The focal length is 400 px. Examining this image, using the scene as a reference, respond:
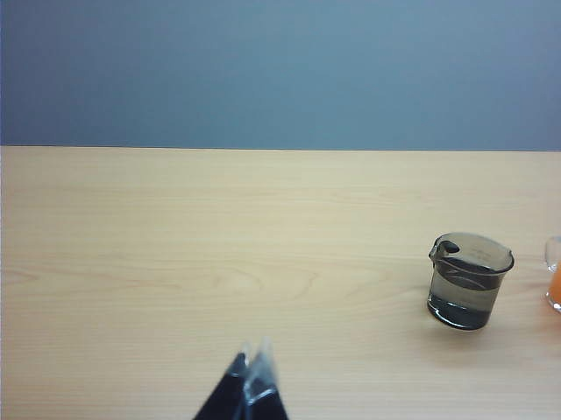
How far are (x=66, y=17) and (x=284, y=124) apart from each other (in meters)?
0.376

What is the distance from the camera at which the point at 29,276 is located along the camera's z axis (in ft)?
1.246

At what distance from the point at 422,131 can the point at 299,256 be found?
1.372ft

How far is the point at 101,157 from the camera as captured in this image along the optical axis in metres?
0.663

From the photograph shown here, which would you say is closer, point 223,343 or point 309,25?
point 223,343

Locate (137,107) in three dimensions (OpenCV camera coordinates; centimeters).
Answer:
(-25.6, -17.7, 68.0)

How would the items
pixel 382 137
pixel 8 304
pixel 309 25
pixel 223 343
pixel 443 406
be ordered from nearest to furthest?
1. pixel 443 406
2. pixel 223 343
3. pixel 8 304
4. pixel 309 25
5. pixel 382 137

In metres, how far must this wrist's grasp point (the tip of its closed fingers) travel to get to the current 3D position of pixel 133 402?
0.211

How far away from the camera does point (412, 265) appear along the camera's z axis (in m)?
0.406

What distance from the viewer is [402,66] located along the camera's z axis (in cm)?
66.0

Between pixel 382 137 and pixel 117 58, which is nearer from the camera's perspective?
pixel 117 58

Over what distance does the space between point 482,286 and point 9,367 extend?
1.163ft

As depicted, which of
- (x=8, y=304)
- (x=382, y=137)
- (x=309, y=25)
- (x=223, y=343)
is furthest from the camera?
(x=382, y=137)

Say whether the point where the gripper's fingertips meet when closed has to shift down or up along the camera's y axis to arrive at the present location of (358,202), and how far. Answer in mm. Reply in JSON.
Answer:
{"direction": "up", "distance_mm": 49}

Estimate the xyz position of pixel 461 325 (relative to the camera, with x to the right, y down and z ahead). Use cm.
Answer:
(14.1, 9.4, 32.6)

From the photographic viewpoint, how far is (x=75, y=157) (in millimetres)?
665

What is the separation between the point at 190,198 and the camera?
0.535 m

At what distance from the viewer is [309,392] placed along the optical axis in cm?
27.2

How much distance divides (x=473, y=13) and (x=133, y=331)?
25.87 inches

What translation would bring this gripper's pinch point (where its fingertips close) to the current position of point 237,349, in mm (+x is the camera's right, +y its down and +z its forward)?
(-29, 68, 209)

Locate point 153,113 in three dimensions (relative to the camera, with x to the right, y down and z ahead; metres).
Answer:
(-0.230, -0.168, 0.685)

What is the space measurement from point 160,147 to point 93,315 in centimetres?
43.4

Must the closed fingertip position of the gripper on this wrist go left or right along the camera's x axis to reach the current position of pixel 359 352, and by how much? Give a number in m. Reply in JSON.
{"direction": "right", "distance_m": 0.064}

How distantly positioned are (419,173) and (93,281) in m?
0.481

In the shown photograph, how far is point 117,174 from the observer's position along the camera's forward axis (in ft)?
1.976

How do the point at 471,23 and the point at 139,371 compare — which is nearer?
the point at 139,371

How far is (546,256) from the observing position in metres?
0.423
